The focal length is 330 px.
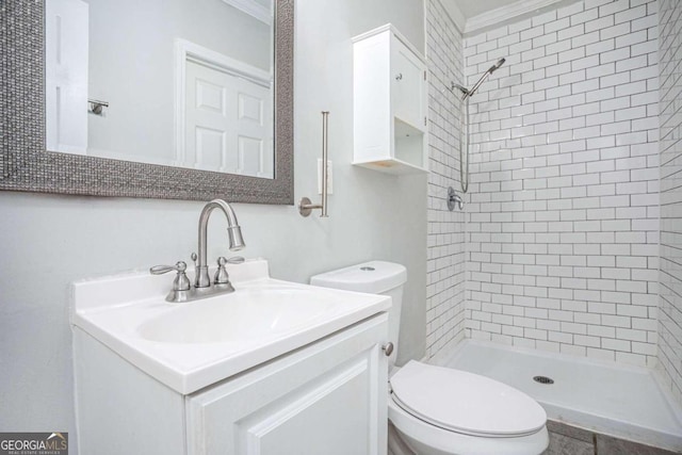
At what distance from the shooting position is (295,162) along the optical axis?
1.14 meters

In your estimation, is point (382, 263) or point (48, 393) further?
point (382, 263)

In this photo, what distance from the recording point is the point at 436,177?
2.17 meters

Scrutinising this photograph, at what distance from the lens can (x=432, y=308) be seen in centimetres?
207

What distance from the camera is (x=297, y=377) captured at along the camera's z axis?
56 cm

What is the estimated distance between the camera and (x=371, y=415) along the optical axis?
766 mm

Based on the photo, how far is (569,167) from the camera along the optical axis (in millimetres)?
2289

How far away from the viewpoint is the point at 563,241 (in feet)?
7.59

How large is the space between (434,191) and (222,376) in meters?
1.91

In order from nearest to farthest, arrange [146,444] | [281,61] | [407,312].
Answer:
[146,444], [281,61], [407,312]

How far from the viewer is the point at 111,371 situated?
0.56 metres

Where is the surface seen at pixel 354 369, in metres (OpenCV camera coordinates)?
(0.03, 0.30, 0.70)

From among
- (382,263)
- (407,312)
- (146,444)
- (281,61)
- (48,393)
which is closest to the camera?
(146,444)

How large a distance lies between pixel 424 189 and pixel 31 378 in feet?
5.99

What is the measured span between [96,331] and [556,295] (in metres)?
2.62

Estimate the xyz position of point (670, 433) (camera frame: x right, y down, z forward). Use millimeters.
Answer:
(1462, 912, 1481)

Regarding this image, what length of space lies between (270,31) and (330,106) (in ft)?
1.08

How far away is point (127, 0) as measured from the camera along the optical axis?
77 cm

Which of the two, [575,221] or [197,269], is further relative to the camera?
[575,221]

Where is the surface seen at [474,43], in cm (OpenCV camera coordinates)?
(105, -145, 262)

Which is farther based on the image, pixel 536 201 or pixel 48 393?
pixel 536 201

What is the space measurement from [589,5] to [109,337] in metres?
3.11

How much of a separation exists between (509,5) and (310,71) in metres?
2.02
